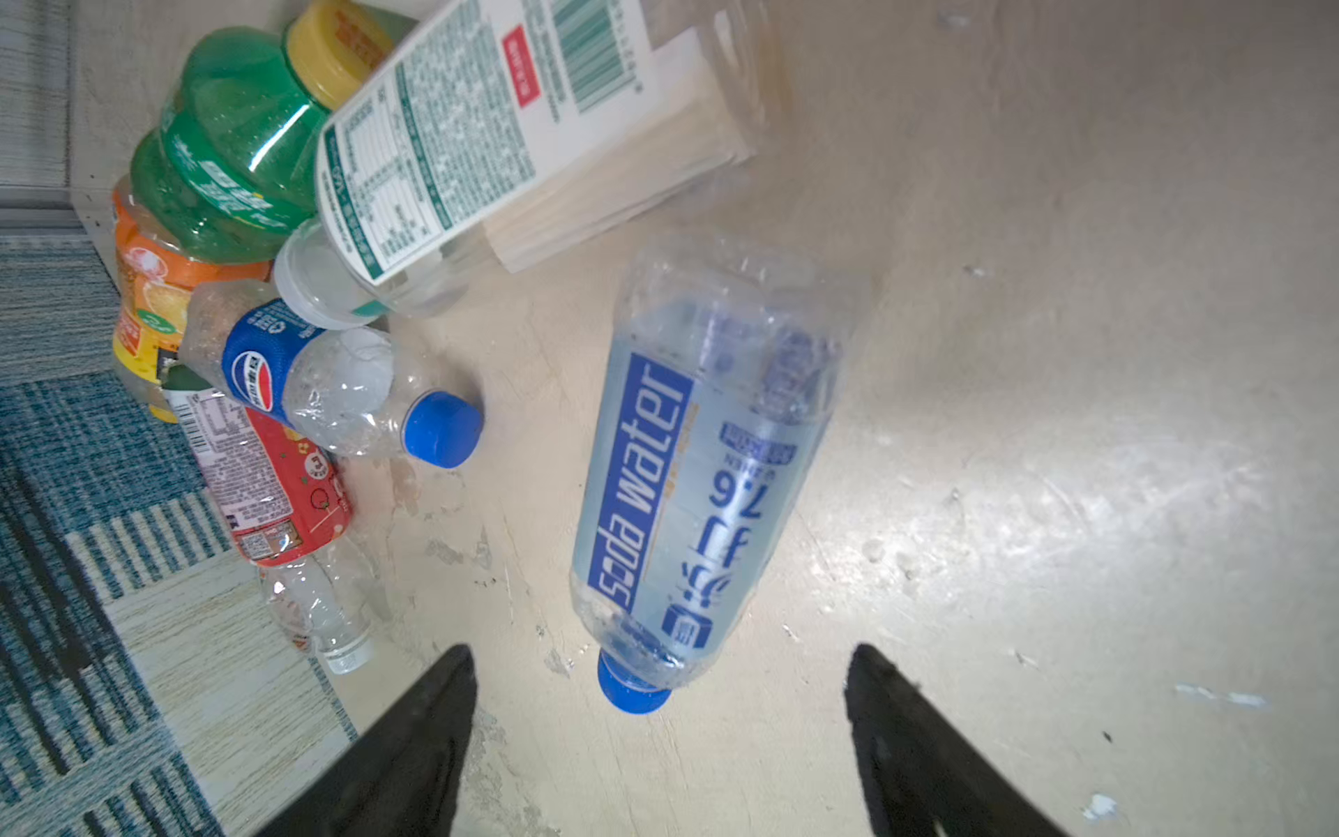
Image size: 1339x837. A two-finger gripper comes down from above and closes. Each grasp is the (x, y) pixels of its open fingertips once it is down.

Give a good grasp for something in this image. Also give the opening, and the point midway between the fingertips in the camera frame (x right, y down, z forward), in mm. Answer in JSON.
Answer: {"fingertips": [[592, 429], [847, 564]], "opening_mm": 88, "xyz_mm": [13, 22, 145]}

